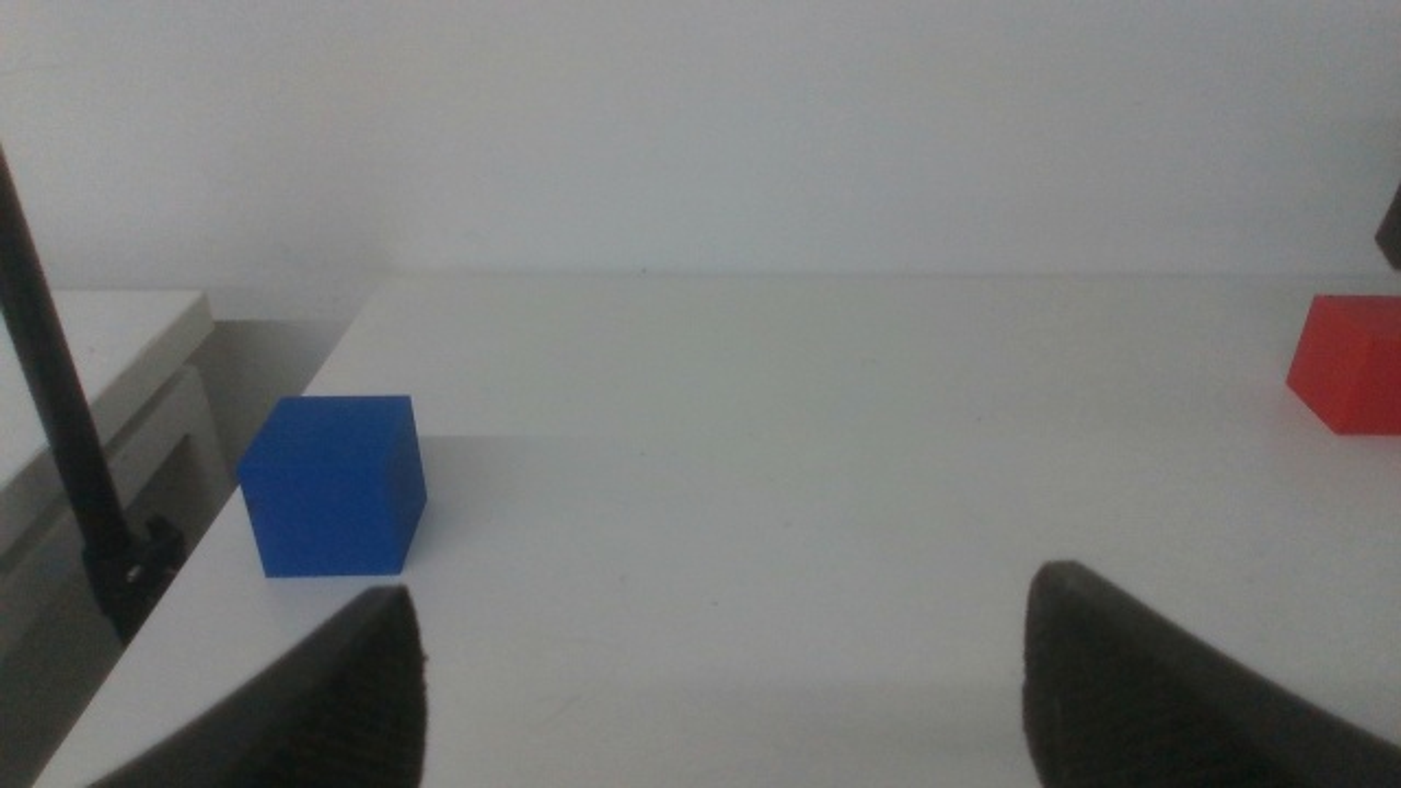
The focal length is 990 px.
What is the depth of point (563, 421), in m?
0.491
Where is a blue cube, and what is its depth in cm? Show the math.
Pixel: (329, 467)
Edge pixels: (330, 396), (334, 573)
Size in the image = sqrt((334 - 330)**2 + (573 - 396)**2) = 177 px
Physical size ~ 7.0 cm
Depth = focal length * physical size / size in the image = 990 * 7.0 / 177 = 39.2 cm
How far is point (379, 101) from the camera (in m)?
0.593
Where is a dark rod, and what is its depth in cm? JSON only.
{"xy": [31, 318], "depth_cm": 41.9}
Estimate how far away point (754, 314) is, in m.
0.597
